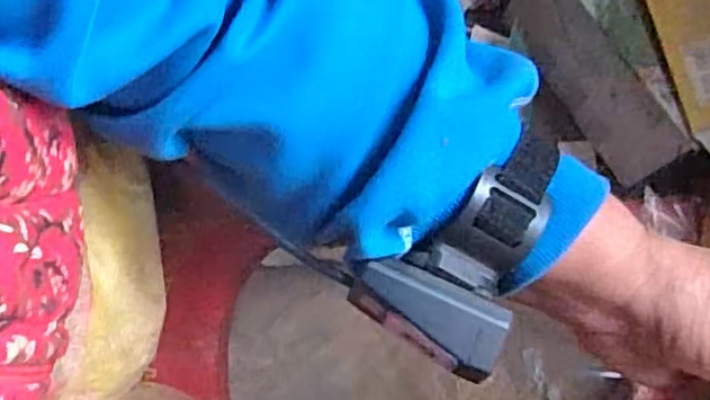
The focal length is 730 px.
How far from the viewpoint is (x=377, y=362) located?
0.85 m

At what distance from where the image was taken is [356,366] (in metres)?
0.84

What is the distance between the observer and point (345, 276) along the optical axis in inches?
12.93

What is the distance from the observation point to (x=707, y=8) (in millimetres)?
784

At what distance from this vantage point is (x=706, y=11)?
78.3 centimetres

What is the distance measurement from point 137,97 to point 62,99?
5.0 centimetres

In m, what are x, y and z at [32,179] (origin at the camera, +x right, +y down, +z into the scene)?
(-0.118, -0.007, 0.257)

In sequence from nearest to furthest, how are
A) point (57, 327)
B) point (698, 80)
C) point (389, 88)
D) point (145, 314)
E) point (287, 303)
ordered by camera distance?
point (57, 327) < point (389, 88) < point (145, 314) < point (698, 80) < point (287, 303)

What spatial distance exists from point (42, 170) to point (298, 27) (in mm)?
111

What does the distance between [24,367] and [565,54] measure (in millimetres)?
653

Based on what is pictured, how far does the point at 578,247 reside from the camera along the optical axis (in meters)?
0.32

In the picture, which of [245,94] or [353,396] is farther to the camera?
[353,396]

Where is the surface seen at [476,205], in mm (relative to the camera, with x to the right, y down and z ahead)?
(50, 2, 309)

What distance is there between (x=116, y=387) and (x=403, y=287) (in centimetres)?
19.0

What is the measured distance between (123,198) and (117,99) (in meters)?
0.11

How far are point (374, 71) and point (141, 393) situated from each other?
0.34 meters

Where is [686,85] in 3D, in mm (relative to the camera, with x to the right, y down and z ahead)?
(335, -116, 760)

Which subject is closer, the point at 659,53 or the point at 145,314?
the point at 145,314

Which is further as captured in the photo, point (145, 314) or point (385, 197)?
point (145, 314)

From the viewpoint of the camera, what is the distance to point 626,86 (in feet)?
2.51

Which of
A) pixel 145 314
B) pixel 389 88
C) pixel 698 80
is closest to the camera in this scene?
pixel 389 88

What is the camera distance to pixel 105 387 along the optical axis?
1.292 feet

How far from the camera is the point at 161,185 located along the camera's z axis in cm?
44.2
